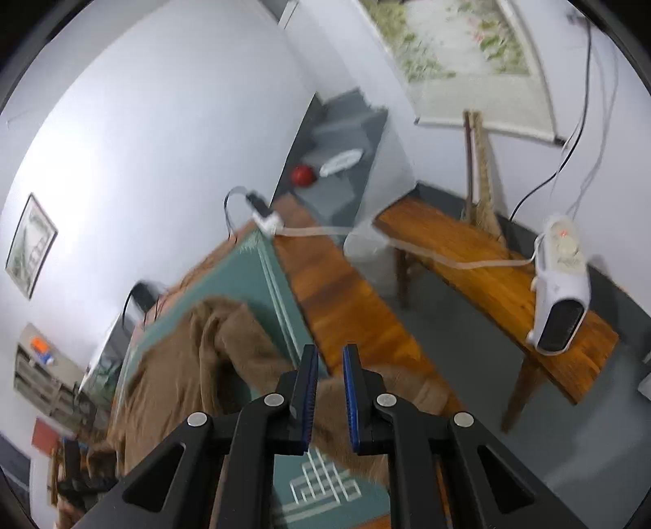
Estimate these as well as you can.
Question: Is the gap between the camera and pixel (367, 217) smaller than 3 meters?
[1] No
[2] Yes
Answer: 2

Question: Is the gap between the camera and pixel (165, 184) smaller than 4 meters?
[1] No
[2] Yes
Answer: 2

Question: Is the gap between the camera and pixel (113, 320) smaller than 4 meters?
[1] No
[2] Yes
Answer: 2

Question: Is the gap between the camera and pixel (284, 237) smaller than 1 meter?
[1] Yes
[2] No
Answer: 1

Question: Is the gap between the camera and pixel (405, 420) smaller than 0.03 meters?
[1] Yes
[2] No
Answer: 2

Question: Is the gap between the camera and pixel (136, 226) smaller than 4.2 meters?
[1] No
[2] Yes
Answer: 2

